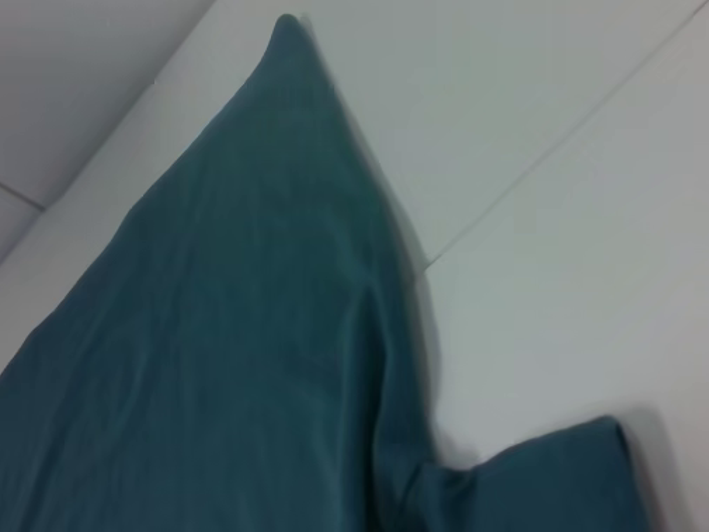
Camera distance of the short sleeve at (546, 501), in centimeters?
Its depth is about 24.5 cm.

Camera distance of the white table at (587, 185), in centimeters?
Its depth is about 30.6 cm.

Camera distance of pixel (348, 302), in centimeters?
Its depth is about 37.9 cm.

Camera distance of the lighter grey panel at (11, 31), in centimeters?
Its depth is about 84.7 cm.

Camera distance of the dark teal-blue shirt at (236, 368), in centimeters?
Its depth is about 43.3 cm.

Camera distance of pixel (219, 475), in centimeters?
Its depth is about 39.5 cm.

